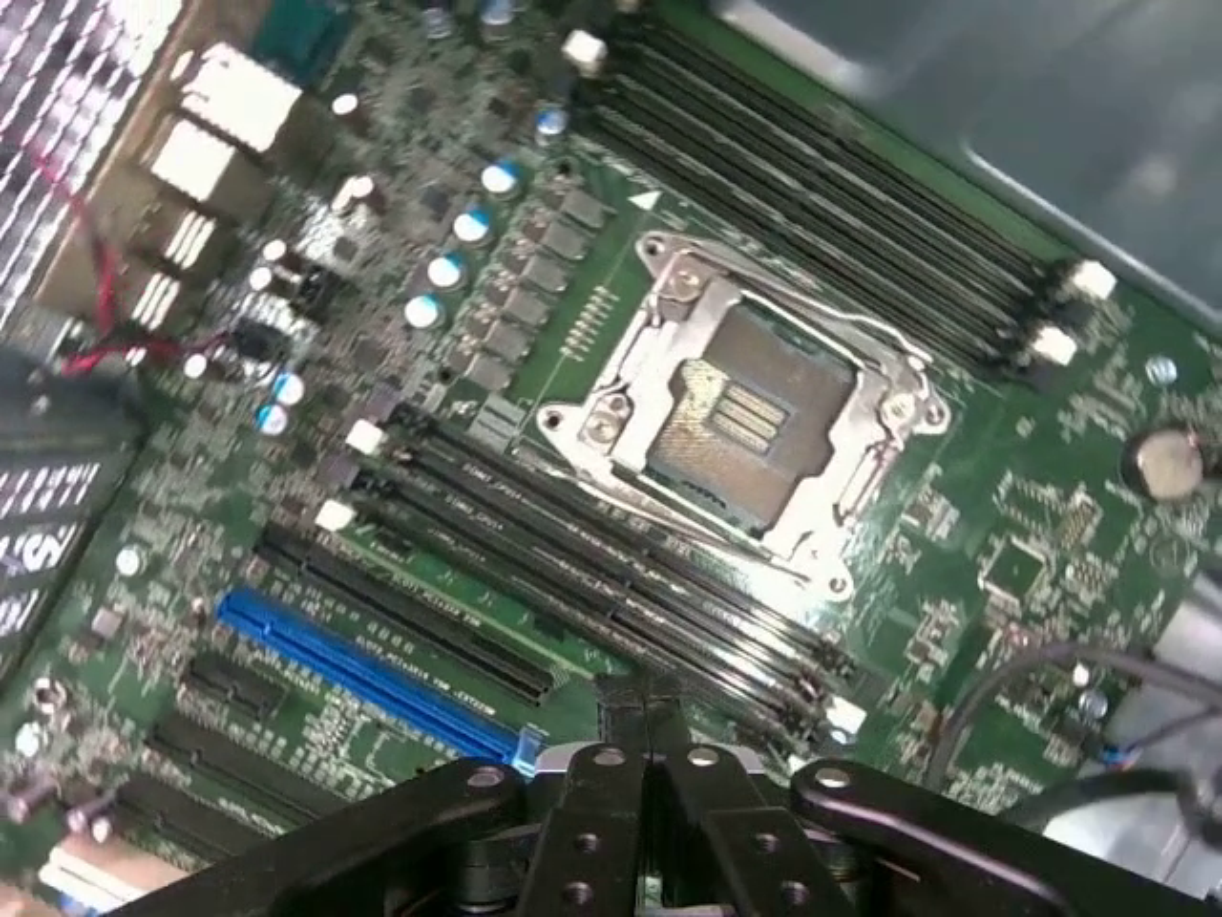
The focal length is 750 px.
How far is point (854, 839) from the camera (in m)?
0.10
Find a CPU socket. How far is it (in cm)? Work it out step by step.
Position in the image: (749, 415)
Edge pixels: (686, 535), (803, 292)
Apparent span = √((803 − 686)² + (535 − 292)²) = 270 px
True span ≈ 7.6 cm
Distance = focal length × true span ÷ apparent span = 750 × 7.6 ÷ 270 = 21.1 cm
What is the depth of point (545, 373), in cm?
21.3
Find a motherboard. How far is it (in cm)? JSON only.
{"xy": [604, 362], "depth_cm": 21.3}
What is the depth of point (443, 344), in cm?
21.1
